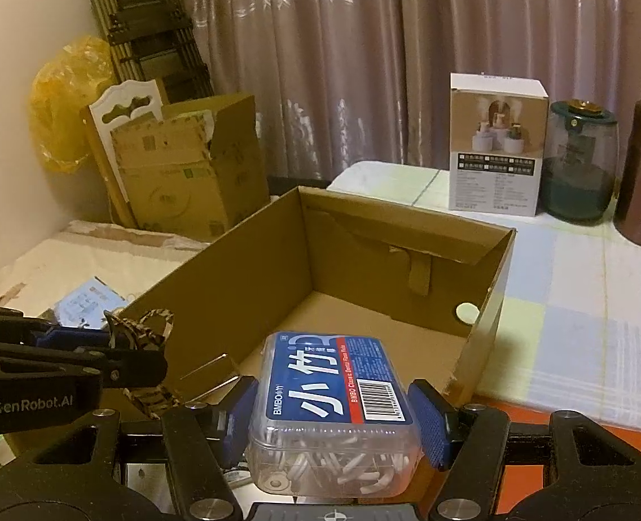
[request] how far is the spot at (336, 130) from the spot at (499, 459) in real life
I need it in inches.
[reply] The spot at (336, 130) lies at a distance from the spot at (499, 459) of about 67.9in.
[request] Give an estimate of the distance between the spot at (422, 97) and the spot at (523, 56). I need it in inches.
[reply] The segment joining the spot at (422, 97) and the spot at (523, 56) has a length of 15.2in.
[request] Please report the distance between the lens and the spot at (336, 130). I need it in inches.
[reply] The estimated depth of the spot at (336, 130) from the camera is 66.6in.
[request] Compare the depth of the spot at (22, 204) and the spot at (499, 459). Which is farther?
[reply] Ranking the spot at (22, 204) and the spot at (499, 459) by depth, the farther comes out as the spot at (22, 204).
[request] Please tell me the depth of the spot at (580, 353) as seen from the camera. I need it in inches.
[reply] In camera coordinates, the spot at (580, 353) has a depth of 13.7in.
[request] How far off is the spot at (422, 97) from whoever took this picture? I need it in inches.
[reply] The distance from the camera to the spot at (422, 97) is 53.4in.
[request] How long would a straight line from the spot at (26, 40) to the spot at (580, 353) be? I need it in inches.
[reply] The distance separating the spot at (26, 40) and the spot at (580, 353) is roughly 69.6in.
